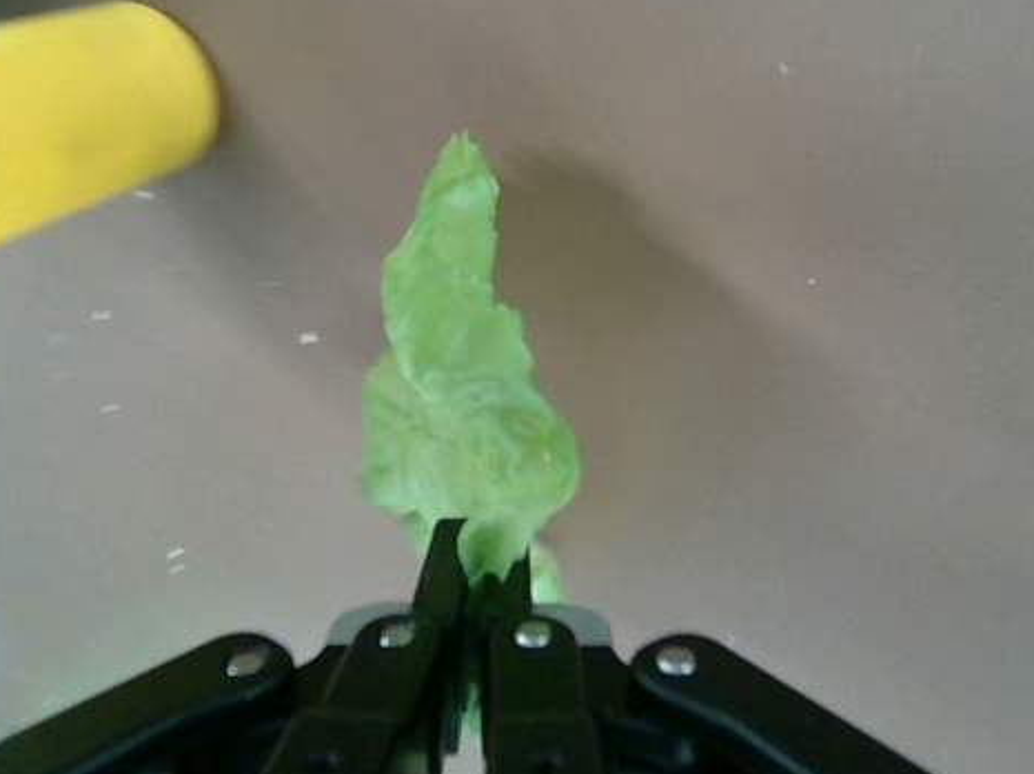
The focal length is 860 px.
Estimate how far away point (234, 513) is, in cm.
31.9
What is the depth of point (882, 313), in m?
0.192
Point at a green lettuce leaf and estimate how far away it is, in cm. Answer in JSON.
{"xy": [467, 444], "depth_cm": 14.1}
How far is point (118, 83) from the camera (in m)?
0.212
